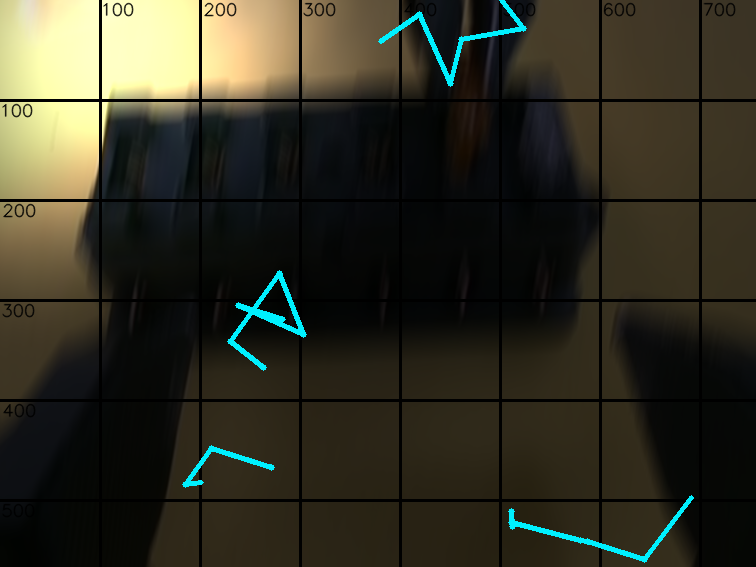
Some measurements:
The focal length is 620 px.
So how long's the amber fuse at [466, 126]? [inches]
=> Approx. 0.9 in
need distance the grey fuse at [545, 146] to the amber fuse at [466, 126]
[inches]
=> Approx. 0.7 in
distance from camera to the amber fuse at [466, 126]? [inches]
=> Approx. 4.4 in
